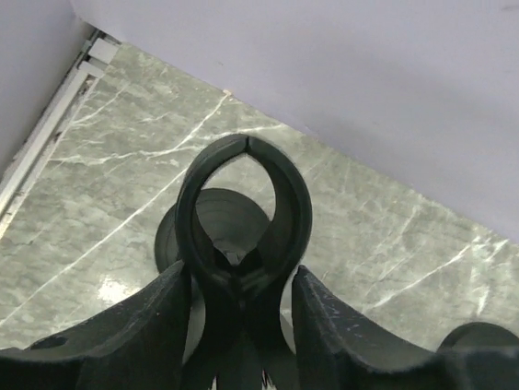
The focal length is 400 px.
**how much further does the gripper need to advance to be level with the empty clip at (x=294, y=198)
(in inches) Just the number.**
0.2

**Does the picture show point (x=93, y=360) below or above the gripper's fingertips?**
below

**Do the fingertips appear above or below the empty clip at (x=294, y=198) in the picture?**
below

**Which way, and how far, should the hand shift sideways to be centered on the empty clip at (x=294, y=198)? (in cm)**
1.8 right

